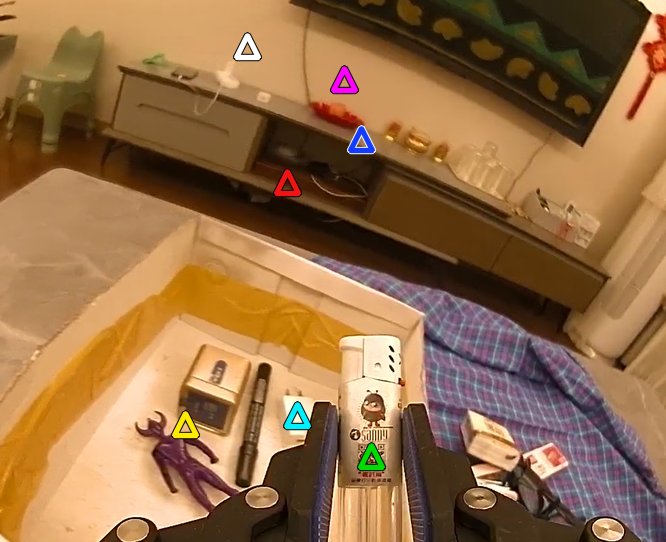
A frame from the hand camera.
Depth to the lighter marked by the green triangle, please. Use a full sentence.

The lighter marked by the green triangle sits 0.11 meters from the camera.

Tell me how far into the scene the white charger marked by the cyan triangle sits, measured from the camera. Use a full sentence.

The picture puts the white charger marked by the cyan triangle at a depth of 0.35 meters.

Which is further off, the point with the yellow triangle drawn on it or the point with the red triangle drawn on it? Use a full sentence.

Of the two, the point with the yellow triangle drawn on it and the point with the red triangle drawn on it, the farther is the point with the red triangle drawn on it.

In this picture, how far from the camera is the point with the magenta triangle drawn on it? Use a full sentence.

The estimated depth of the point with the magenta triangle drawn on it from the camera is 1.68 meters.

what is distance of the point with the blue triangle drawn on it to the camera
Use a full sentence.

In this image, the depth of the point with the blue triangle drawn on it is roughly 1.59 meters.

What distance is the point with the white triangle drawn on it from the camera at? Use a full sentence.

The distance between the camera and the point with the white triangle drawn on it comes out to 1.61 meters.

